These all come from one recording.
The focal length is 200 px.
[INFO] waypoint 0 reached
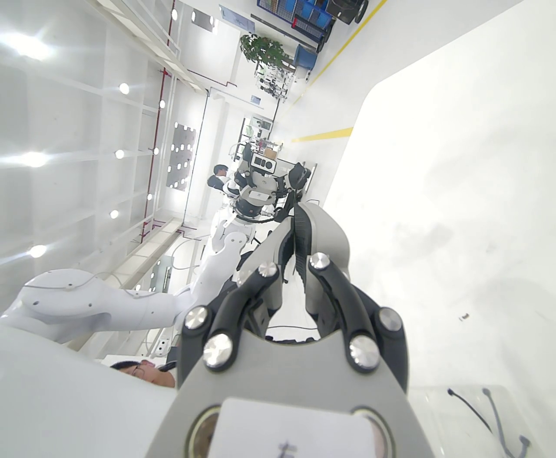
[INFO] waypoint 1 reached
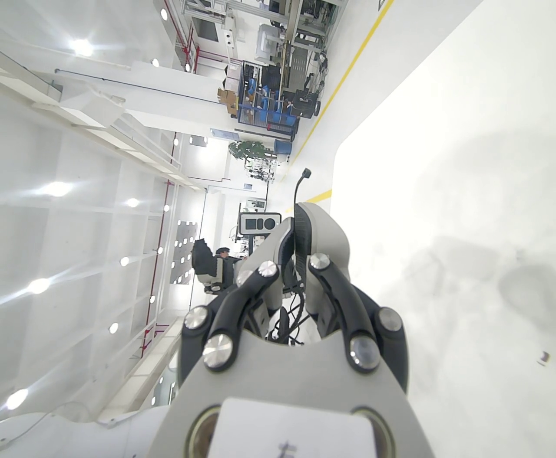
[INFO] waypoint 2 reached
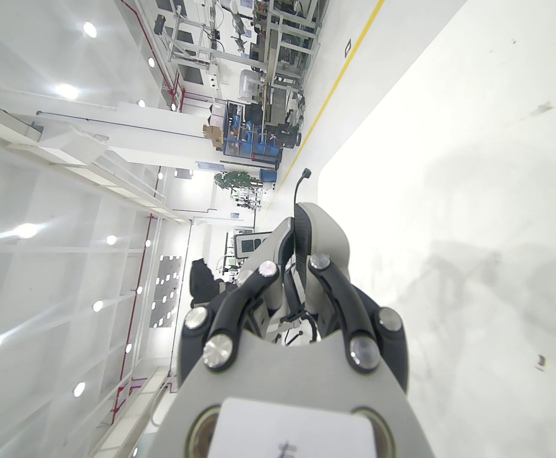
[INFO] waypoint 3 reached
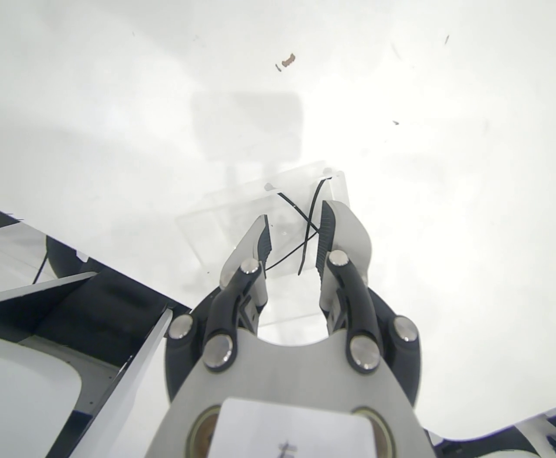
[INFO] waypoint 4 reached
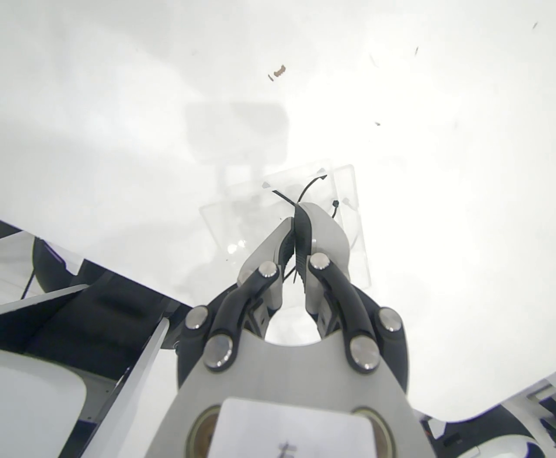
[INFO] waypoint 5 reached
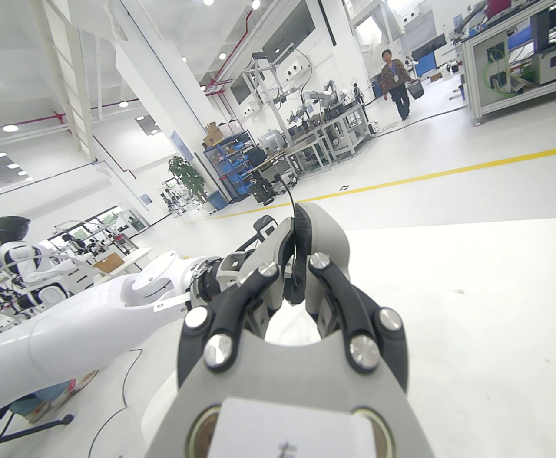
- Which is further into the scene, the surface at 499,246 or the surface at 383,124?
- The surface at 383,124, by depth.
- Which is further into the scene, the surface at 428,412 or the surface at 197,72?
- The surface at 197,72 is further away.
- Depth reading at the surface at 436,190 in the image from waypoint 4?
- Somewhere near 16.3 centimeters.
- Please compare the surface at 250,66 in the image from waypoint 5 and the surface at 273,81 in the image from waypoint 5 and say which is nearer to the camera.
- the surface at 250,66 in the image from waypoint 5
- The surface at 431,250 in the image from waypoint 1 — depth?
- Approximately 25.7 centimeters.
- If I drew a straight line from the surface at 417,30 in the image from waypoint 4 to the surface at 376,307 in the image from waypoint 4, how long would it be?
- My estimate is 16.8 centimeters.
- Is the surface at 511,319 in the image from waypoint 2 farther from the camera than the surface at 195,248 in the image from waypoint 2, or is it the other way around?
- The more distant is the surface at 195,248 in the image from waypoint 2.
